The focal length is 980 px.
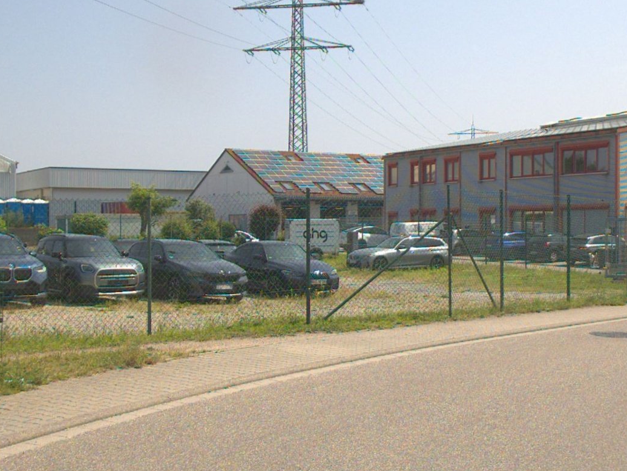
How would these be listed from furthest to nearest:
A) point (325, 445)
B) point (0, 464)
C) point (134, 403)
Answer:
point (134, 403)
point (325, 445)
point (0, 464)

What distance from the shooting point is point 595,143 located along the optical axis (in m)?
52.8

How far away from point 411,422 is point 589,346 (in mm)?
5907

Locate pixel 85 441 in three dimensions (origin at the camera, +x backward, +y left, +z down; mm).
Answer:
(-7002, 1618, 1393)

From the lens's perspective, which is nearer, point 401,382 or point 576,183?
point 401,382

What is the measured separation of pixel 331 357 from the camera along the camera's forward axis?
11.2 m

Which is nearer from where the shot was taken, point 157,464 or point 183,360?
point 157,464

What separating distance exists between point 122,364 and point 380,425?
357 cm

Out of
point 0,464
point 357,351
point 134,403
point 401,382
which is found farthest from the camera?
point 357,351

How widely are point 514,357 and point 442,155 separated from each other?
53957 millimetres

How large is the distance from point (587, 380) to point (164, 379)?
4.36 meters

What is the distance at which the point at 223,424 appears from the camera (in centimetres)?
770

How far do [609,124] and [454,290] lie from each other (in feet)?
102

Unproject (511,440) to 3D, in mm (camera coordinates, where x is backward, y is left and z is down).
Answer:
(-7287, -1489, 1466)

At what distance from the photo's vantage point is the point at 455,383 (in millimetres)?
9952

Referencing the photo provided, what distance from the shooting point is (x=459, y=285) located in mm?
32831

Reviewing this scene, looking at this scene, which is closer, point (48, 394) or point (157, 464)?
point (157, 464)

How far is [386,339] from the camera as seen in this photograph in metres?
13.1

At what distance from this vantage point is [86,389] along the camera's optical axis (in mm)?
8912

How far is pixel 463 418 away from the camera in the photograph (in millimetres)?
8033

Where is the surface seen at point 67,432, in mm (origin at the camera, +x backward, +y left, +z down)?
(-7240, 1799, 1377)

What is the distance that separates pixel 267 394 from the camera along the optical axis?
9052 millimetres

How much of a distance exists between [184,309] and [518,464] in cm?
1730
